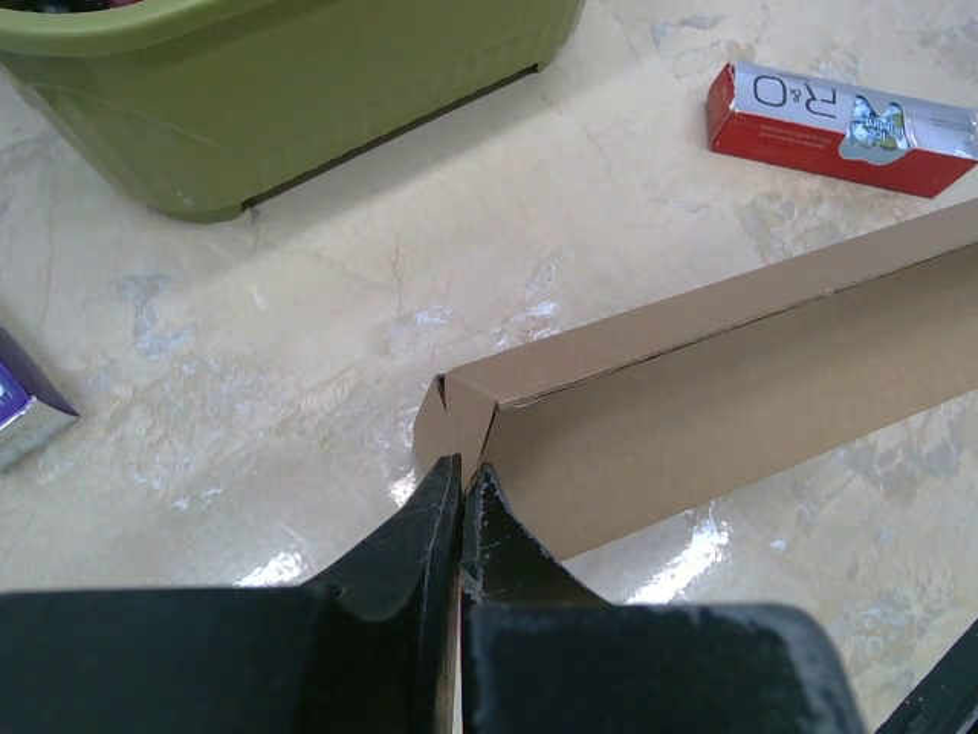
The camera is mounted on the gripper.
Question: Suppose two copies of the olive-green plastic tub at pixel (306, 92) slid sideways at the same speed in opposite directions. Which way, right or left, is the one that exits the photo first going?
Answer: left

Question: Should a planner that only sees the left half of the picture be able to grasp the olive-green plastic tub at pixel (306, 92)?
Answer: yes

